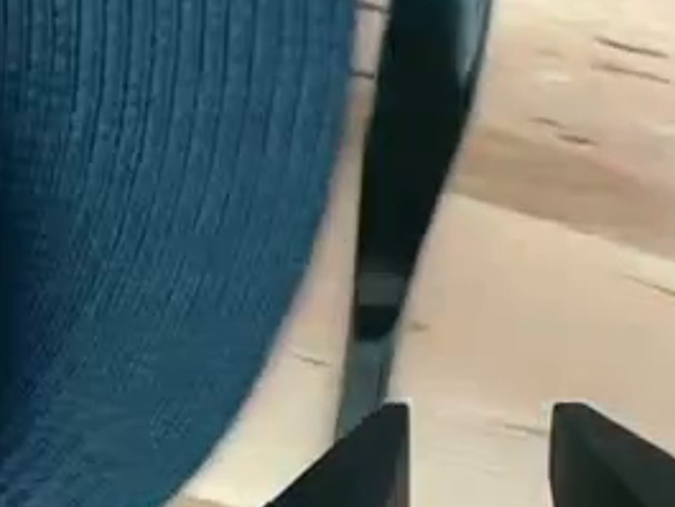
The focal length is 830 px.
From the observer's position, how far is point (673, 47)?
163 millimetres

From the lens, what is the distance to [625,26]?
16.3 centimetres

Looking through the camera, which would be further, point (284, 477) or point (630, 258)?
point (284, 477)

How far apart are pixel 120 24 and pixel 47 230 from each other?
4.7 cm

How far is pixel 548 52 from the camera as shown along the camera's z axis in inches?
6.53

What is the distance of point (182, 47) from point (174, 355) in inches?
2.61

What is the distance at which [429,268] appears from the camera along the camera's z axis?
0.179 m

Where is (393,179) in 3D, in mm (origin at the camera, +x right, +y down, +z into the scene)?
(12, -15, 175)

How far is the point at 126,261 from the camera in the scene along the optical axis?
18.3cm

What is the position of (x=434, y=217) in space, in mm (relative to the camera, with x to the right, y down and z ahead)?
(21, -7, 177)

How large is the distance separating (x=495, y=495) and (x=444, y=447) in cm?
1.8

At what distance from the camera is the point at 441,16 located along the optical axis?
0.166 m

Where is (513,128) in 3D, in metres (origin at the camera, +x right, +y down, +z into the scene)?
(0.037, -0.026, 0.170)

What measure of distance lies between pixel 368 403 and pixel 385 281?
0.097 ft

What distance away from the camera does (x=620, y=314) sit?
0.178 m

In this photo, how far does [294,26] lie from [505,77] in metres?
0.044

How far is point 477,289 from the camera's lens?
18.0 centimetres

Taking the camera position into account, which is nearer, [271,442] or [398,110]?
[398,110]

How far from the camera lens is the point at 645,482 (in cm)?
7.7

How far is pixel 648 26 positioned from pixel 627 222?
4.0 cm
